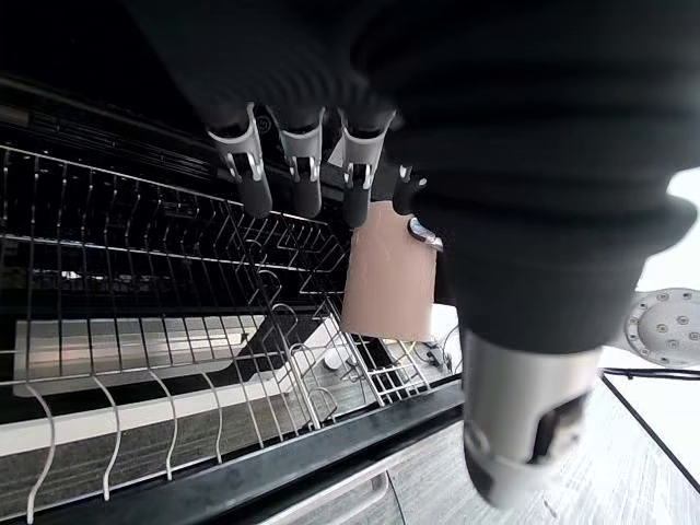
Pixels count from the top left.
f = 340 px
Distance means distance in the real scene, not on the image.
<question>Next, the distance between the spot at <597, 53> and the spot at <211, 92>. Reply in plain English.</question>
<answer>I'd say 0.077 metres.</answer>
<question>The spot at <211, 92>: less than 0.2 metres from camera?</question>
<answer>Yes.</answer>
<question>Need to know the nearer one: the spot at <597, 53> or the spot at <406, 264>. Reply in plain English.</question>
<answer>The nearer one is the spot at <597, 53>.</answer>
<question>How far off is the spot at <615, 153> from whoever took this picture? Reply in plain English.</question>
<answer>0.046 metres, roughly.</answer>
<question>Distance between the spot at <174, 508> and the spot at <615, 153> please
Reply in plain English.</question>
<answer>Just about 0.204 metres.</answer>
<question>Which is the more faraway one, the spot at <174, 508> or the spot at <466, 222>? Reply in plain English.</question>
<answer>The spot at <174, 508> is the farther one.</answer>
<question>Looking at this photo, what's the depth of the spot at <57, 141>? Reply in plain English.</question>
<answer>It's about 0.255 metres away.</answer>
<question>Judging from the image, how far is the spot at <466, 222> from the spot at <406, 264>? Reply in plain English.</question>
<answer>About 0.222 metres apart.</answer>
